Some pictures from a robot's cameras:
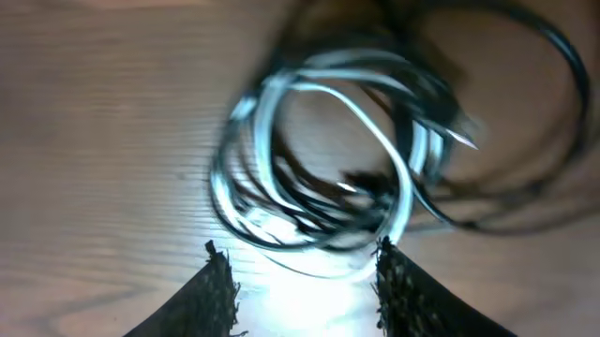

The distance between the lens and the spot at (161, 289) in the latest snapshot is 21.7 cm.
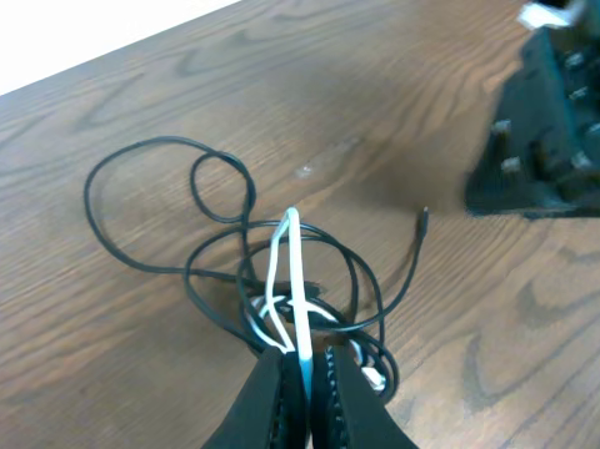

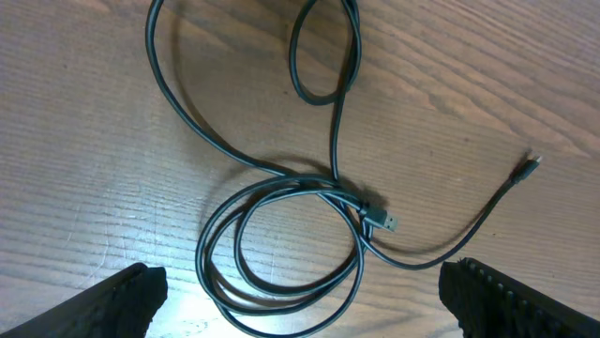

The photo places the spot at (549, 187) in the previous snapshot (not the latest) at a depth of 15.9 cm.
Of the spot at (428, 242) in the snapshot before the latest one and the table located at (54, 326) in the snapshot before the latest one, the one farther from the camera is the spot at (428, 242) in the snapshot before the latest one.
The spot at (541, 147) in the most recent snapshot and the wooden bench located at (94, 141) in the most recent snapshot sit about 38.0 cm from each other.
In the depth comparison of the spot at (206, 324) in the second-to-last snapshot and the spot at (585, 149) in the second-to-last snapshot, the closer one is the spot at (585, 149) in the second-to-last snapshot.
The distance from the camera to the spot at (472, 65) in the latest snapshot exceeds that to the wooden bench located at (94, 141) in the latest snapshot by 7.2 cm.
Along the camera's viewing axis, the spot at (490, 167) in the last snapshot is 28.0 cm out.
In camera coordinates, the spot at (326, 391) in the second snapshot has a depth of 7.7 cm.
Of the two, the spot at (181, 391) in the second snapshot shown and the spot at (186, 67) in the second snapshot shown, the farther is the spot at (186, 67) in the second snapshot shown.
